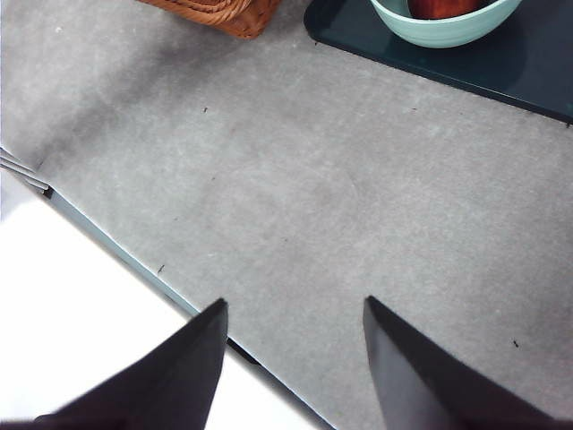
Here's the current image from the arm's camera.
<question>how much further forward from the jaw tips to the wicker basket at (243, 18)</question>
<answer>Looks like 29.8 cm.</answer>
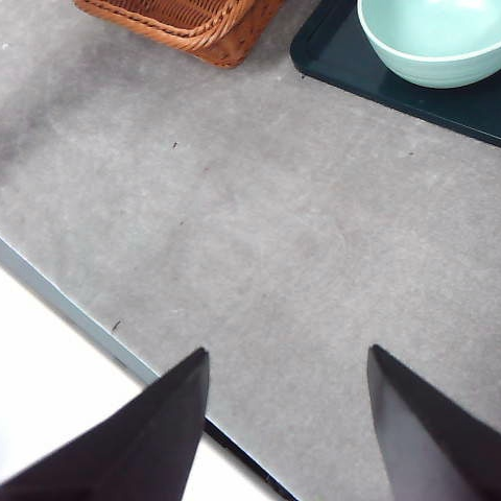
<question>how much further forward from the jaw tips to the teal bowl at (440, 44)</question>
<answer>Looks like 27.4 cm.</answer>
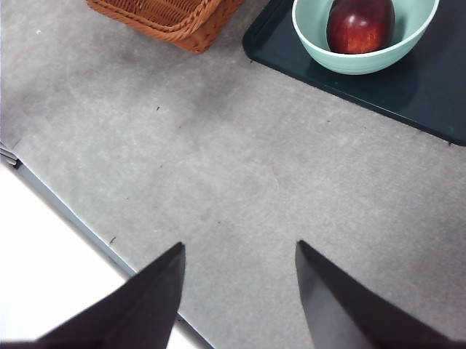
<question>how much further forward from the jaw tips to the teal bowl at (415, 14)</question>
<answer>Looks like 21.6 cm.</answer>
